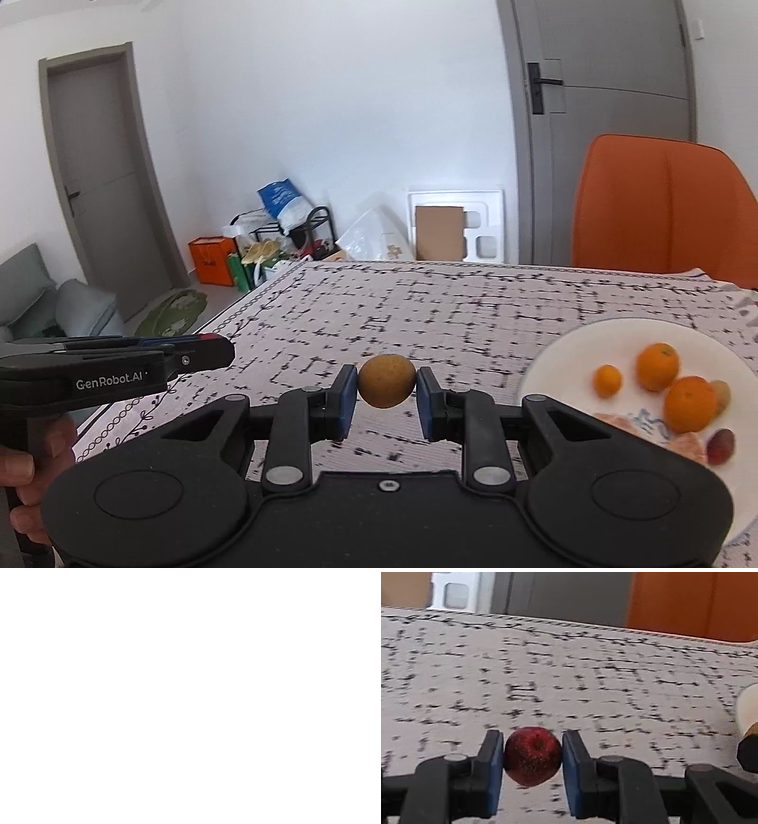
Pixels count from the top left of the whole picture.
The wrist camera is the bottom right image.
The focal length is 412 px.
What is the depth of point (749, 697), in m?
0.345
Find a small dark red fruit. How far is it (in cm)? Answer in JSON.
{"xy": [532, 756], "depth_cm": 13.2}
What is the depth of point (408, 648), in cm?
38.3
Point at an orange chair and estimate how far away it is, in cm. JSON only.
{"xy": [716, 573], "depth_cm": 80.6}
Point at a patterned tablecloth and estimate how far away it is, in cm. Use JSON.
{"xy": [539, 672], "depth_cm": 38.8}
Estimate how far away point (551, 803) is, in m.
0.245
